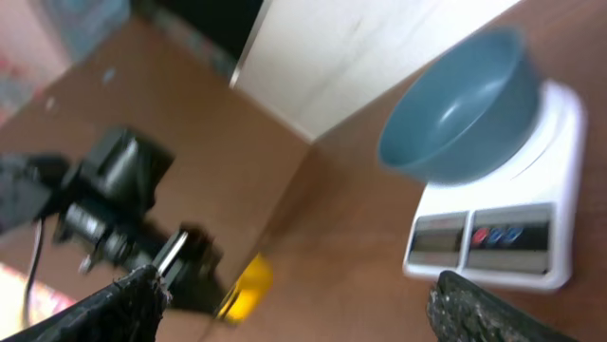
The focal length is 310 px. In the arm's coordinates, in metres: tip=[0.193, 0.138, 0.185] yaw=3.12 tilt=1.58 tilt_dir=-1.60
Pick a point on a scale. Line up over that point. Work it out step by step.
Scale: pixel (491, 229)
Where the gripper would land: below the picture
Gap right in the picture ≈ 0.032 m
Gap up in the picture ≈ 0.151 m
Picture right, in the arm's axes = (cos(yaw), sin(yaw)) = (cos(3.12), sin(3.12)) = (-1.000, 0.022)
Picture up, in the arm's axes = (-sin(yaw), cos(yaw)) = (-0.022, -1.000)
Move = gap right * picture right + gap up * picture up = 0.032 * (-1.000, 0.022) + 0.151 * (-0.022, -1.000) = (-0.035, -0.150) m
Target = tip + move = (0.193, 0.138) + (-0.035, -0.150) = (0.158, -0.012) m
Distance to move = sqrt((-0.035)^2 + (-0.150)^2) = 0.154 m
Lined up to begin with (within 0.02 m)? 0.154 >= 0.02, so no
